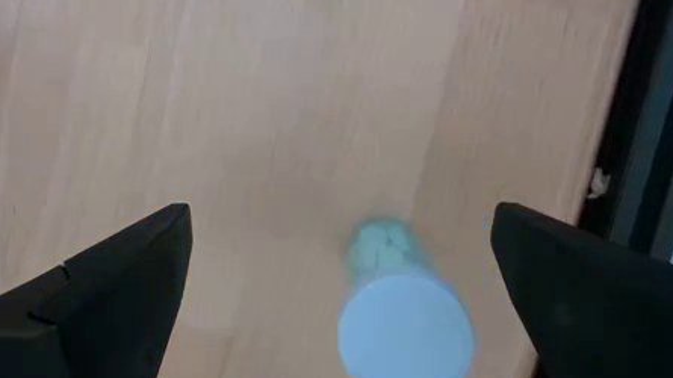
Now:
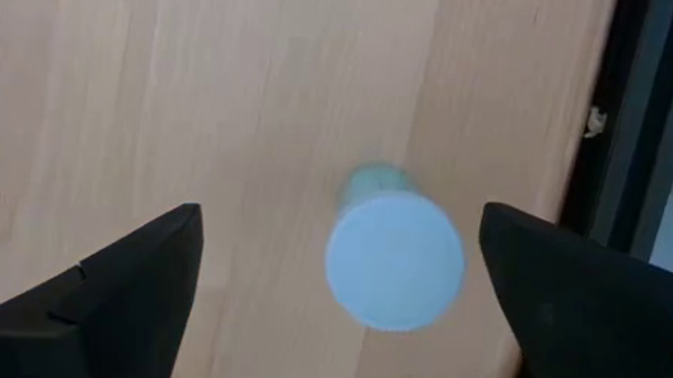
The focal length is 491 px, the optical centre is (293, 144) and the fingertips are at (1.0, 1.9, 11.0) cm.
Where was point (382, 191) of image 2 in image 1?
[389, 255]
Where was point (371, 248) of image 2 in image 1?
[382, 325]
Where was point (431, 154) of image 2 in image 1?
[438, 212]
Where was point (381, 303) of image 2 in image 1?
[392, 375]
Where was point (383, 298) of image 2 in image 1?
[394, 371]
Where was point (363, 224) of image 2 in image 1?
[375, 300]
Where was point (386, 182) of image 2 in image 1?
[393, 240]
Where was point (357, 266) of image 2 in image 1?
[368, 342]
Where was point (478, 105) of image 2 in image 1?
[485, 164]
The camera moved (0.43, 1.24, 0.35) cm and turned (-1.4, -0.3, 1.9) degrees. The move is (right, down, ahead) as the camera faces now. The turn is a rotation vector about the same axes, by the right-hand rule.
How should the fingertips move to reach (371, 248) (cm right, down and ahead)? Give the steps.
Same point in image 1: (382, 325)
Lens distortion: small
With the camera's turn undone = (382, 325) rotated by (1.4, 0.3, -1.9) degrees = (390, 309)
Disparity in y = 309 - 248 = 61 px
Pixels from centre = 309 - 144 = 165 px
Depth = (focal length · move down - pixels from centre · move ahead) / disparity = (491 · 1.24 - 165 · 0.35) / 61 = (608.84 - 57.75) / 61 = 551.09 / 61 = 9.0 cm
Right of the camera = (x - centre x) · depth / focal length = (371 - 293) · 9.0 / 491 = 1.4 cm
Down from the camera = (y - centre y) · depth / focal length = (248 - 144) · 9.0 / 491 = 1.9 cm
Offset = (right, down, depth) - fingertips = (1.4, 1.9, 9.0) - (1.0, 1.9, 11.0) = (0.4, 0.0, -2.0) cm
Is that point where the fingertips would close? yes
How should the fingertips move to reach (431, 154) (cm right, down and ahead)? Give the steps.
Same point in image 1: (438, 212)
Lens distortion: small
With the camera's turn undone = (438, 212) rotated by (1.4, 0.3, -1.9) degrees = (442, 195)
Disparity in y = 195 - 154 = 41 px
Pixels from centre = 195 - 144 = 51 px
Depth = (focal length · move down - pixels from centre · move ahead) / disparity = (491 · 1.24 - 51 · 0.35) / 41 = (608.84 - 17.85) / 41 = 590.99 / 41 = 14.4 cm
Right of the camera = (x - centre x) · depth / focal length = (431 - 293) · 14.4 / 491 = 4.0 cm
Down from the camera = (y - centre y) · depth / focal length = (154 - 144) · 14.4 / 491 = 0.3 cm
Offset = (right, down, depth) - fingertips = (4.0, 0.3, 14.4) - (1.0, 1.9, 11.0) = (3.0, -1.6, 3.4) cm
Is that point where the fingertips would close? no
